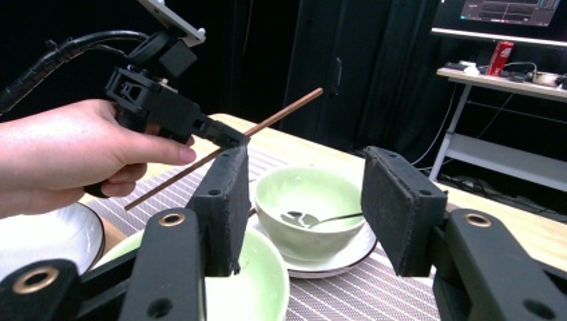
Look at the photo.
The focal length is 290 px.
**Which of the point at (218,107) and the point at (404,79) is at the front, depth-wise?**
The point at (218,107)

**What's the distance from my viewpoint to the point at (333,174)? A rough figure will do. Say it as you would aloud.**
Thirty-five centimetres

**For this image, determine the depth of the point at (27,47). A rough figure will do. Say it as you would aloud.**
Eighty-eight centimetres

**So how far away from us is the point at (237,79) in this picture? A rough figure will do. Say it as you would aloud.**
One hundred fifty-five centimetres

